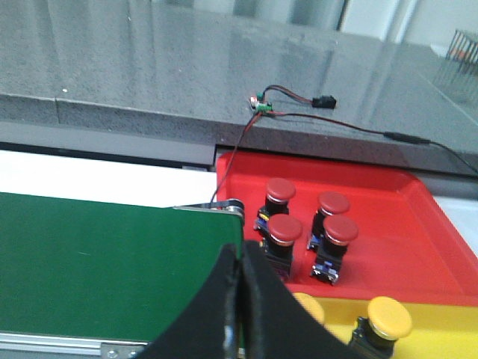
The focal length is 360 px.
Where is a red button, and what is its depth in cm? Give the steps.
Pixel: (334, 202)
Endpoints: (319, 203), (349, 203)
Apparent size = 349 - 319 = 30 px
Physical size ≈ 3.5 cm
Depth = focal length · physical size / apparent size = 360 · 3.5 / 30 = 42.0 cm
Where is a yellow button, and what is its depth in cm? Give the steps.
Pixel: (389, 318)
Endpoints: (370, 324), (407, 310)
Apparent size = √((407 - 370)² + (324 - 310)²) = 40 px
Physical size ≈ 3.6 cm
Depth = focal length · physical size / apparent size = 360 · 3.6 / 40 = 32.4 cm
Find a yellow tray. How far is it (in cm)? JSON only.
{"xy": [444, 333], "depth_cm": 39.9}
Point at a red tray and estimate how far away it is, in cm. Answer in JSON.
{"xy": [408, 256], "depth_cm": 48.8}
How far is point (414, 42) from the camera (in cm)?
106.2
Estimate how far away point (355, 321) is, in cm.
39.3
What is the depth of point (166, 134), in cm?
54.1
